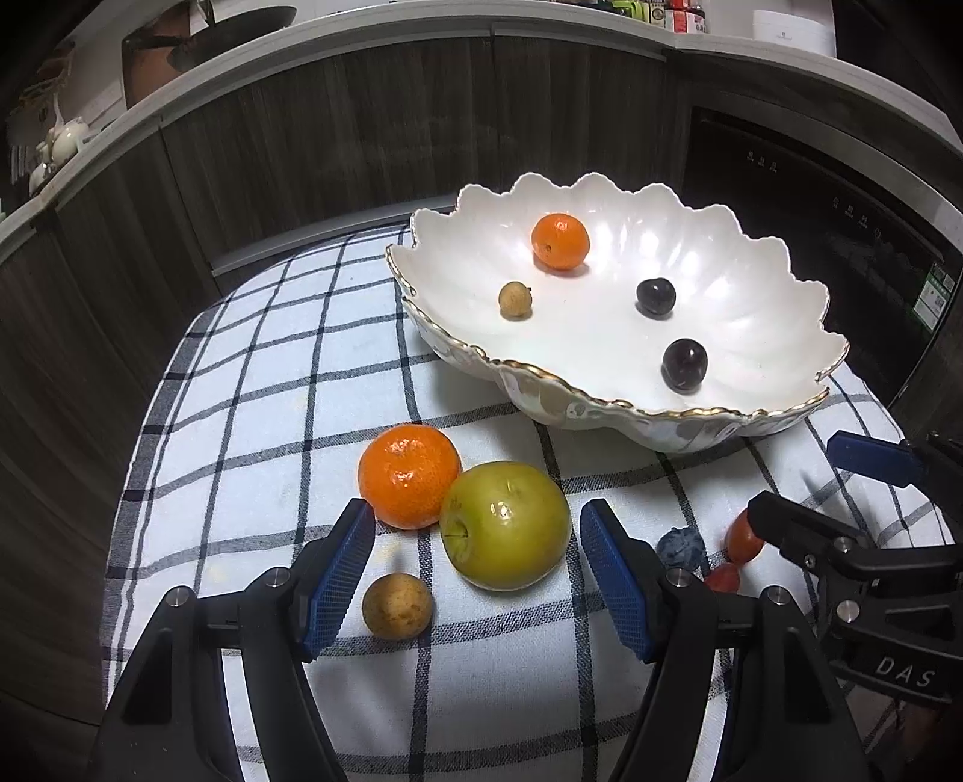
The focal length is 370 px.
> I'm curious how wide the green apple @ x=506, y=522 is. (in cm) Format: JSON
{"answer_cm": 4.5}
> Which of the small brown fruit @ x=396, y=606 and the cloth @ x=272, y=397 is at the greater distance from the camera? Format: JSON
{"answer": "cloth"}
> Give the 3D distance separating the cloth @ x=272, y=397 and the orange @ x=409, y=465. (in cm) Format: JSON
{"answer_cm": 13.1}
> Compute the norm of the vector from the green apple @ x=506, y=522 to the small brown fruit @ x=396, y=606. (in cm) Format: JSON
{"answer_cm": 5.0}
